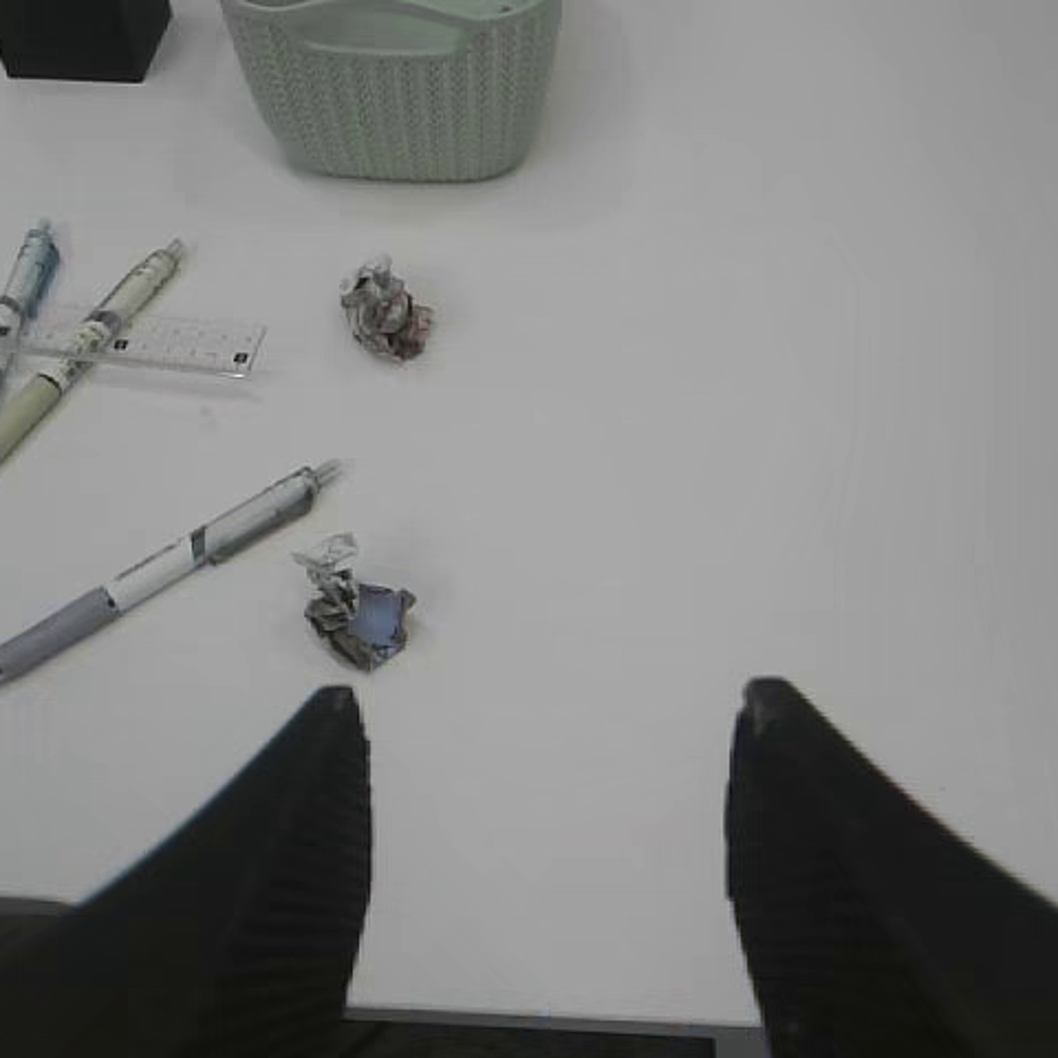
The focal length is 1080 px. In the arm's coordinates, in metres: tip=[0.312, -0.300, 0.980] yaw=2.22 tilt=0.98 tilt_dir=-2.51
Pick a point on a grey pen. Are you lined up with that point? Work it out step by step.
Grey pen: pixel (38, 258)
Going straight down, the gripper lands at: (511, 987)
Offset right in the picture: about -0.208 m
Offset up in the picture: about 0.298 m
Picture right, in the arm's axes = (cos(yaw), sin(yaw)) = (cos(2.22), sin(2.22)) = (-0.605, 0.797)
Picture up, in the arm's axes = (-sin(yaw), cos(yaw)) = (-0.797, -0.605)
Move = offset right * picture right + offset up * picture up = -0.208 * (-0.605, 0.797) + 0.298 * (-0.797, -0.605) = (-0.112, -0.346) m
Target = tip + move = (0.312, -0.300) + (-0.112, -0.346) = (0.200, -0.646) m
Length of the move = sqrt((-0.112)^2 + (-0.346)^2) = 0.364 m
Lined up (within 0.02 m)? 0.364 >= 0.02, so no
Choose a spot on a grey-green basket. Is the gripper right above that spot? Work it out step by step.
Grey-green basket: pixel (378, 89)
Going straight down, the gripper lands at: (511, 987)
Offset right in the picture: about -0.060 m
Offset up in the picture: about 0.357 m
Picture right, in the arm's axes = (cos(yaw), sin(yaw)) = (cos(2.22), sin(2.22)) = (-0.605, 0.797)
Picture up, in the arm's axes = (-sin(yaw), cos(yaw)) = (-0.797, -0.605)
Move = offset right * picture right + offset up * picture up = -0.060 * (-0.605, 0.797) + 0.357 * (-0.797, -0.605) = (-0.248, -0.264) m
Target = tip + move = (0.312, -0.300) + (-0.248, -0.264) = (0.064, -0.564) m
Length of the move = sqrt((-0.248)^2 + (-0.264)^2) = 0.362 m
Lined up (within 0.02 m)? 0.362 >= 0.02, so no
